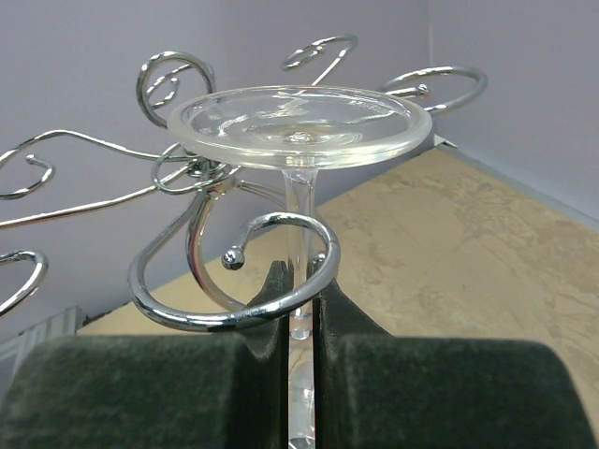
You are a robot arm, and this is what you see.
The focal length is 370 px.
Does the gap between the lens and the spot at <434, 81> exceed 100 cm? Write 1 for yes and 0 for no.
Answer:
0
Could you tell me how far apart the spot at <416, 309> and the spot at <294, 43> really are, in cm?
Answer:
41.4
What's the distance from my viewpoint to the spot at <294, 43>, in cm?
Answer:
54.1
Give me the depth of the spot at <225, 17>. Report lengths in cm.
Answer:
48.8
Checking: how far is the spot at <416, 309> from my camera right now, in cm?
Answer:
45.4
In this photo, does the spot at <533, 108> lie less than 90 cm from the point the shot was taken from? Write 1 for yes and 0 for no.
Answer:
1
